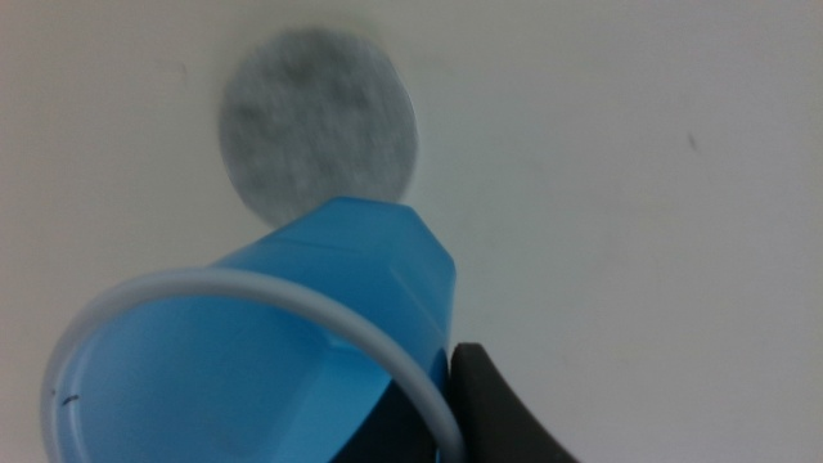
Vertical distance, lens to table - 26.2 centimetres.
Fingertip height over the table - 14.6 centimetres.
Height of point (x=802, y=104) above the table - 0.0 centimetres.
